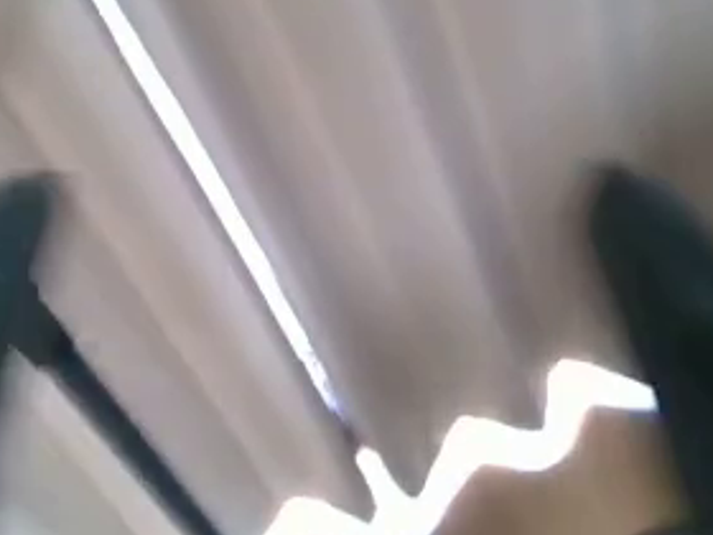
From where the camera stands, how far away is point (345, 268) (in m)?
0.862

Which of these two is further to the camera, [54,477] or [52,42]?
[54,477]

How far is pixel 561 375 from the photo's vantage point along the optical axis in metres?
1.117

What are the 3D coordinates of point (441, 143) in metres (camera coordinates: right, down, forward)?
(0.076, -0.115, 0.766)

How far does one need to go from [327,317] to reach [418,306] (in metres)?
0.129

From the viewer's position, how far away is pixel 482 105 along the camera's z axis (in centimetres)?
78.1

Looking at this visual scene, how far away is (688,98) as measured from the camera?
0.863 metres

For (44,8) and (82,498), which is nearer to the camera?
(44,8)

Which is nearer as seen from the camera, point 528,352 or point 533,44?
point 533,44

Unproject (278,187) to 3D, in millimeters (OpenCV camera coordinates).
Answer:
(-72, -74, 749)

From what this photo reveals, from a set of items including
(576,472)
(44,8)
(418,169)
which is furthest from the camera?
(576,472)

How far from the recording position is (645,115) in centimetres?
85.7

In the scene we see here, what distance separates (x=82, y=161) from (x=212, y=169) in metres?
0.113

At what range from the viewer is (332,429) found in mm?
971

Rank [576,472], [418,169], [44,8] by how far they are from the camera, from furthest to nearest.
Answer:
1. [576,472]
2. [418,169]
3. [44,8]

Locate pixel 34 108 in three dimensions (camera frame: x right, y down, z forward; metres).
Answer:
(-0.266, -0.132, 0.648)

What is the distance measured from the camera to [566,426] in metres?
1.136

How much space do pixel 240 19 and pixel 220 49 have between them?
31mm

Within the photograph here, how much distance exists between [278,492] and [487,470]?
0.915 ft

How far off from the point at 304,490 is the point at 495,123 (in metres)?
0.552

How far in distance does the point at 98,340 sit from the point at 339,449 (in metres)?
0.332

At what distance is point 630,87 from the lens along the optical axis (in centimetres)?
82.5

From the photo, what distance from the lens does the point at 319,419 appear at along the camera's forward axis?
0.950m
